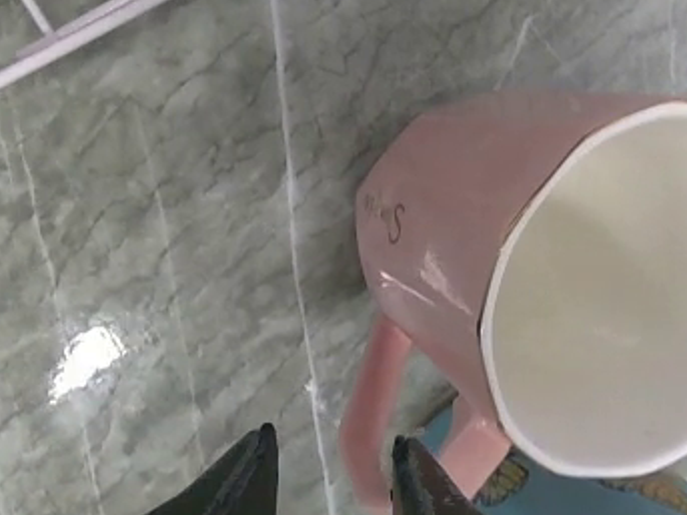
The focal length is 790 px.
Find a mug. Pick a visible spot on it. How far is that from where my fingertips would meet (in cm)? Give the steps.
Where the fingertips would meet: at (334, 451), depth ≈ 14.9 cm
Mug: at (593, 257), depth ≈ 21.9 cm
Ahead = object depth - fingertip depth = 21.9 - 14.9 = 7.0 cm
Right of the fingertips ≈ 7.0 cm
Down from the fingertips ≈ -4.6 cm
Distance = √(ahead² + right² + down²) = √(7.0² + 7.0² + (-4.6)²) = 10.9 cm
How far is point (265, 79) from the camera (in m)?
0.229
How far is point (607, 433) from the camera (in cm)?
18.4
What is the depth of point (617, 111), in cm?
15.1
